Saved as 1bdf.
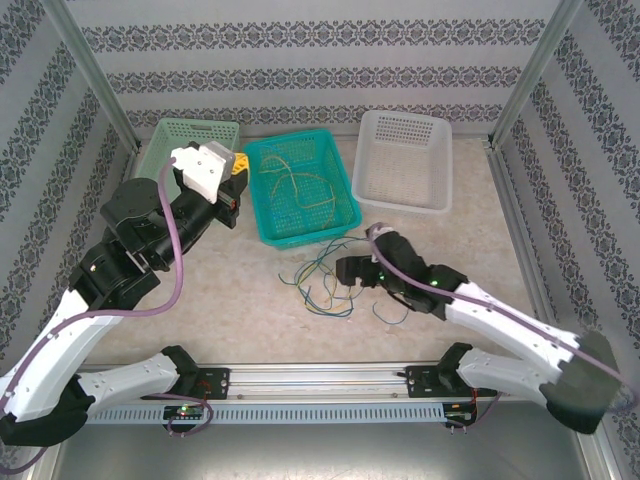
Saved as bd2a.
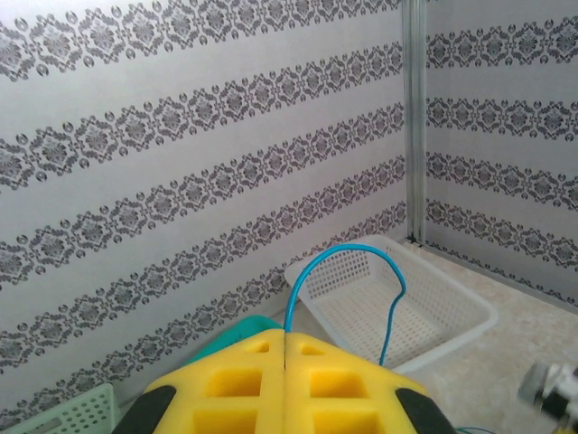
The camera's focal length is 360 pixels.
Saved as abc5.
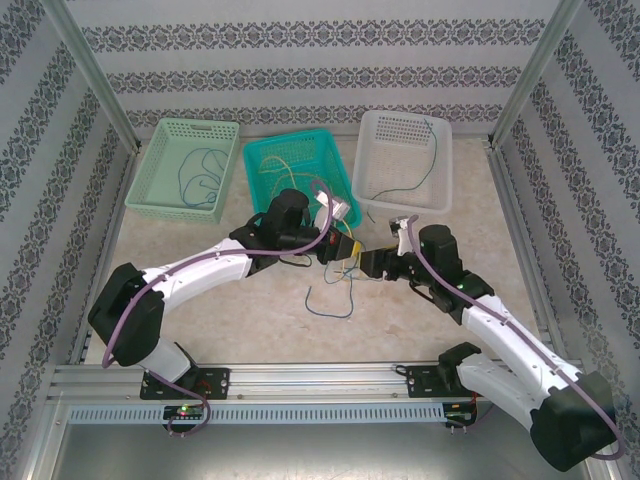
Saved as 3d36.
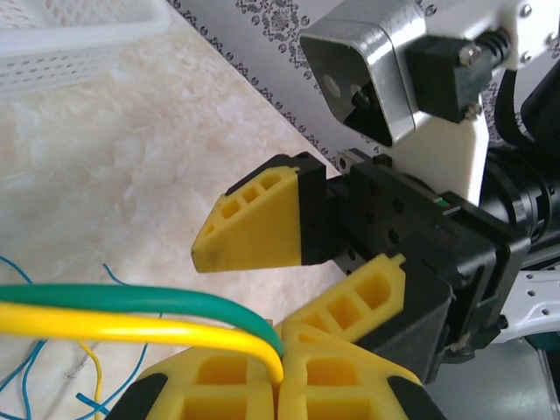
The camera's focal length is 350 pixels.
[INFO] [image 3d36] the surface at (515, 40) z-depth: 97 millimeters
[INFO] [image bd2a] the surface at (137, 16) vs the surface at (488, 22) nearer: The surface at (137, 16)
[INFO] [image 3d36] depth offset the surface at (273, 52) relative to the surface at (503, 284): 449 millimeters
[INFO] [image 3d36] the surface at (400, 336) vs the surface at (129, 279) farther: The surface at (129, 279)
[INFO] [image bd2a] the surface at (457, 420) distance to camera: 537 millimeters
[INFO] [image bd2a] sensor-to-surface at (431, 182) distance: 933 millimeters
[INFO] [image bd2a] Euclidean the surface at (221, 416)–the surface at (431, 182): 970 millimeters
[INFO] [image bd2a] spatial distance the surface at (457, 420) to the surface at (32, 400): 695 millimeters
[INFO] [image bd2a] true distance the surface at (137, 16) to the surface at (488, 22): 629 millimeters
